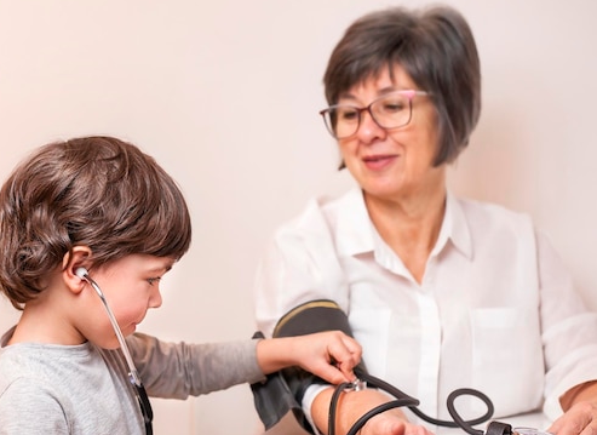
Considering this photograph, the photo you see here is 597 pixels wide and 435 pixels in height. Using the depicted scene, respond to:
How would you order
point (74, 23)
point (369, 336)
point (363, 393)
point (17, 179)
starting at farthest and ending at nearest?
point (74, 23) > point (369, 336) > point (363, 393) > point (17, 179)

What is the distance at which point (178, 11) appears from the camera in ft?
6.56

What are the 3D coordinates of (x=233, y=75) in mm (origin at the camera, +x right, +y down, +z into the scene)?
(-145, -315, 2050)

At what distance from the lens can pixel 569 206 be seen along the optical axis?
202 cm

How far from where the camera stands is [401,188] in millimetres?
1540

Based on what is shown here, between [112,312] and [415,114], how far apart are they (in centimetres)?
71

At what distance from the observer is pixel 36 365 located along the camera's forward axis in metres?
1.01

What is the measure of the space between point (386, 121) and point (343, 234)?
0.66 ft

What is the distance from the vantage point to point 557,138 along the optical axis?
202cm

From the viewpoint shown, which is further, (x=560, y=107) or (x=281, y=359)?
(x=560, y=107)

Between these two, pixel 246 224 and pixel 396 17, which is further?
pixel 246 224

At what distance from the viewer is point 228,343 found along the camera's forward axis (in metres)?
1.33

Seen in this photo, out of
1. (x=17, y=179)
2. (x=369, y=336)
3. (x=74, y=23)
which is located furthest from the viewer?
(x=74, y=23)

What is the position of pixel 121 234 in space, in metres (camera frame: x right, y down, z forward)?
(-0.20, 0.02, 1.03)

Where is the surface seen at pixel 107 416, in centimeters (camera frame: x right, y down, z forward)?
(-22, 23, 106)

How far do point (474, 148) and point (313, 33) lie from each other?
0.44 meters

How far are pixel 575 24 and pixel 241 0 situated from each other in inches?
28.8

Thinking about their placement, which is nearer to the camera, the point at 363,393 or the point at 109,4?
the point at 363,393

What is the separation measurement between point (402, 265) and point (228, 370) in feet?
1.19

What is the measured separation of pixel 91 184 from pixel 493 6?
1282 mm

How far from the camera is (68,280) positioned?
3.39 ft

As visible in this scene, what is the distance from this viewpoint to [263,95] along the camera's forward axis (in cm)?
207

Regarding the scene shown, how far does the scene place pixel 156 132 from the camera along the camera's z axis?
6.45 ft
